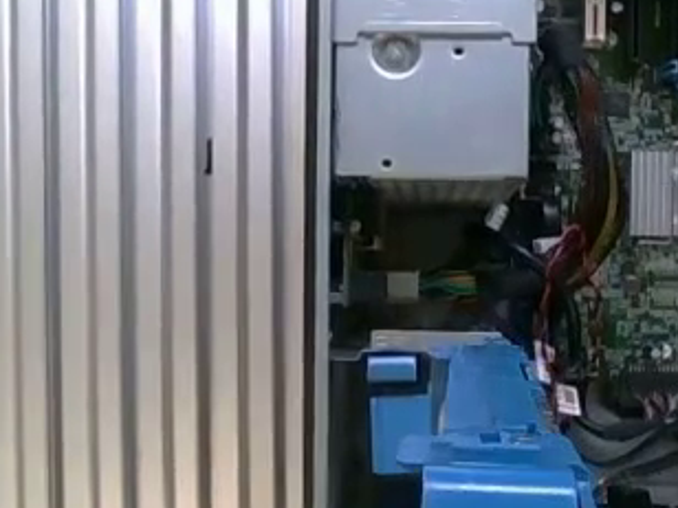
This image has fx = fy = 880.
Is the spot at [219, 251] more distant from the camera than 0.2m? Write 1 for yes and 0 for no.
1
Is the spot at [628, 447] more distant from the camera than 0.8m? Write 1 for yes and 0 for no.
0
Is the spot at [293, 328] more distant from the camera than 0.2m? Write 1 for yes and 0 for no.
1
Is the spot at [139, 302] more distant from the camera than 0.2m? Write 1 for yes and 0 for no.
1
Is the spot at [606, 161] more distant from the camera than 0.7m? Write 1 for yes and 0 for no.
0
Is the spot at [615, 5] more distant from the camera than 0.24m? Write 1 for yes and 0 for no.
1
